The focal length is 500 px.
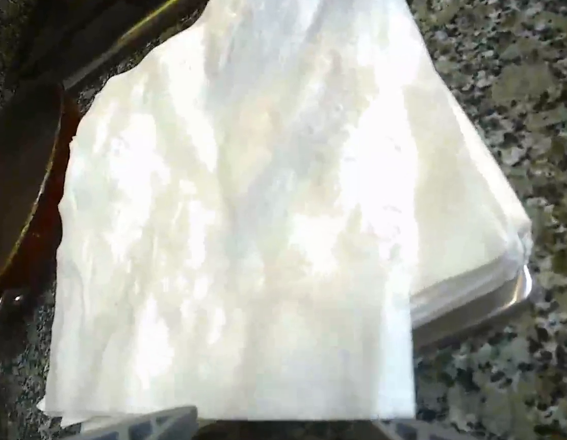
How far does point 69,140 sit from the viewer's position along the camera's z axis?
31.7 cm

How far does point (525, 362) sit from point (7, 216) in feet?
1.283

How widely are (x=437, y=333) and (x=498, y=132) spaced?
73mm

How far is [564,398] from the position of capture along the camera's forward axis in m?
0.121

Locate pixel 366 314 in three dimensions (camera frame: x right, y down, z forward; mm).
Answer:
(19, 21, 112)

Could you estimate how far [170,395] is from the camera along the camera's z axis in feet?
0.464

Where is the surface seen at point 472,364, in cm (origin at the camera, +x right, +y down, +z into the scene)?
(5.6, 4.1, 14.0)

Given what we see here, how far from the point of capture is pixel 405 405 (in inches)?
4.04

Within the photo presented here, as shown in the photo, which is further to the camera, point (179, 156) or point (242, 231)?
point (179, 156)

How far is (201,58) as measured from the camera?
0.208 m

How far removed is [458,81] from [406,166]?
8.1cm

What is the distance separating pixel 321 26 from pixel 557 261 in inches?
4.01

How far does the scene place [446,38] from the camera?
0.647 feet

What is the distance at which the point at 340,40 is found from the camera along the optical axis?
0.153 m

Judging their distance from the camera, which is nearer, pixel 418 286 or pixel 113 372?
pixel 418 286

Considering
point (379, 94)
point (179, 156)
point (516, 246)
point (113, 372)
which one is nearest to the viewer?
point (516, 246)

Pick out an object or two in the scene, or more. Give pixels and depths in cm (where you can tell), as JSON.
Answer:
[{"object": "napkin holder", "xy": [478, 314]}, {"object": "top napkin", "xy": [240, 222], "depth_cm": 15.5}]

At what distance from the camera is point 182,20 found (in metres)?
0.352
